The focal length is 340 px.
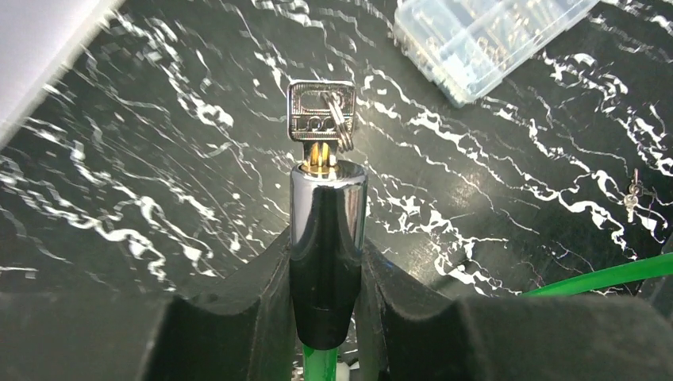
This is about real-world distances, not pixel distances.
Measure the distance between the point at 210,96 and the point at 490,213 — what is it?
355mm

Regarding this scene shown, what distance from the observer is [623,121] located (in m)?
0.417

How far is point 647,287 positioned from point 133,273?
1.947ft

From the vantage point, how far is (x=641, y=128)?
1.366ft

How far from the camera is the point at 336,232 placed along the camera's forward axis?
94mm

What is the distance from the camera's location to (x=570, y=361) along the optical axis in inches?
1.18

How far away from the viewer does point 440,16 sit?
1.272 ft

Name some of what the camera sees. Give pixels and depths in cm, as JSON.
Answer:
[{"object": "bench", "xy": [143, 167], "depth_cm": 39.2}, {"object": "probably slick lock barrel", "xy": [327, 198], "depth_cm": 9.1}]

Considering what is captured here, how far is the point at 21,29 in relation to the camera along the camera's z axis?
361mm

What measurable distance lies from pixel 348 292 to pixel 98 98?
43.1cm

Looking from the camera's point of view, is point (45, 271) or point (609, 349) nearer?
point (609, 349)

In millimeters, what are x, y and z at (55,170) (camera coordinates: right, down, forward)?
(-315, -27, 388)

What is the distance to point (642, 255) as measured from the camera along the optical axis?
0.401m

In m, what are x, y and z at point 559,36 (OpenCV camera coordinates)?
(0.287, -0.197, 0.425)

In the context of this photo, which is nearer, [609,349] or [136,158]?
[609,349]

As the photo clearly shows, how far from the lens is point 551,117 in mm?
414

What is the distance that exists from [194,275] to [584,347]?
399 millimetres
